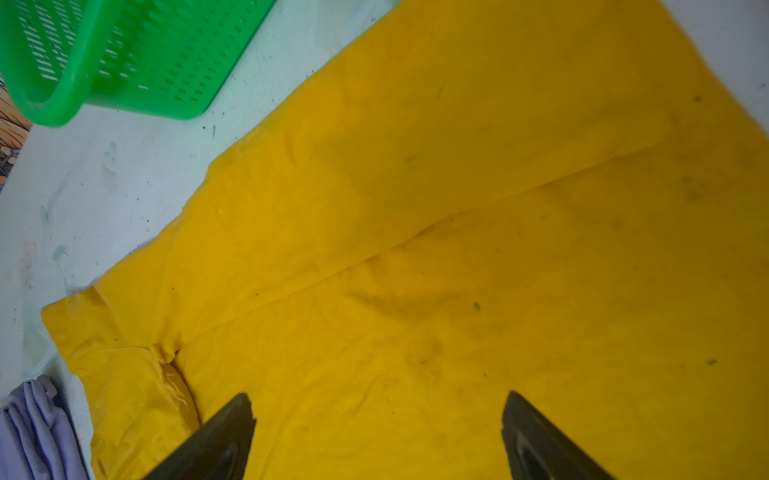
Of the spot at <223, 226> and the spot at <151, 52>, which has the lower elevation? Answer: the spot at <223, 226>
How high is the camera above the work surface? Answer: about 170 mm
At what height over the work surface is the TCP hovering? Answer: about 86 mm
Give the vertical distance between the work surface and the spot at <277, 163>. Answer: about 16 mm
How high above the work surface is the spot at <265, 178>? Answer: about 15 mm
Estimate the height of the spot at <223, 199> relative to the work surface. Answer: about 22 mm
